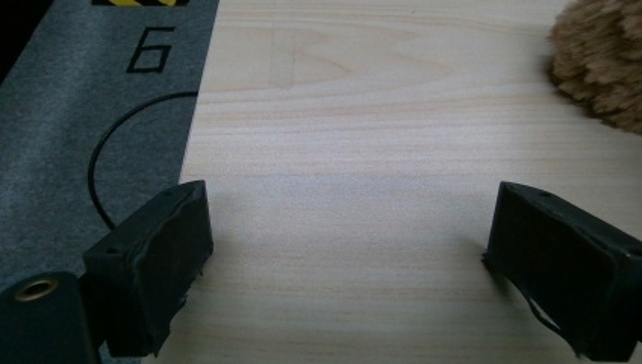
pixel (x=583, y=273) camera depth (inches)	2.5
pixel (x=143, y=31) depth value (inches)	42.9
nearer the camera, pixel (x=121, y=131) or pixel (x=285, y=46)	pixel (x=285, y=46)
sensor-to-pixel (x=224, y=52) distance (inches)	5.6
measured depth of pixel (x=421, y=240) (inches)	4.1
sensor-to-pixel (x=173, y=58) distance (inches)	40.5
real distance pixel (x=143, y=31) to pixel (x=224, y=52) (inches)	46.6
